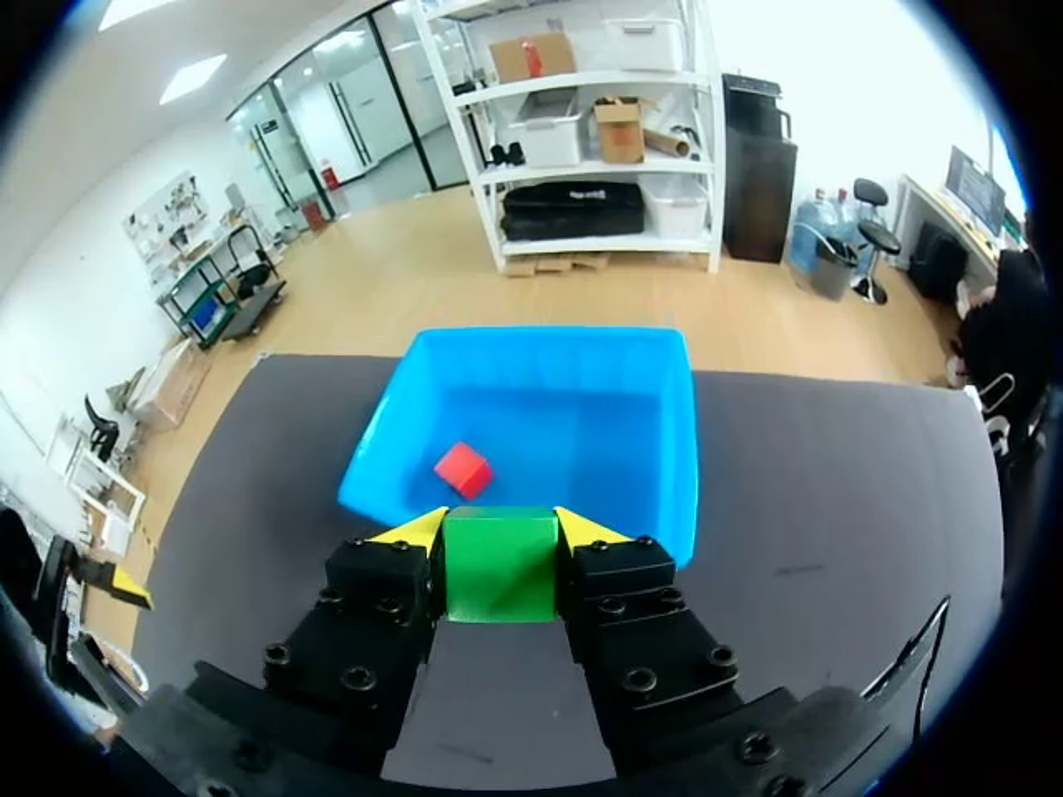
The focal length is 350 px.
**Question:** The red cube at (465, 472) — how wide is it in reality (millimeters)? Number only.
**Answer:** 40

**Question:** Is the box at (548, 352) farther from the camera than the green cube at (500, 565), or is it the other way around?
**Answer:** box

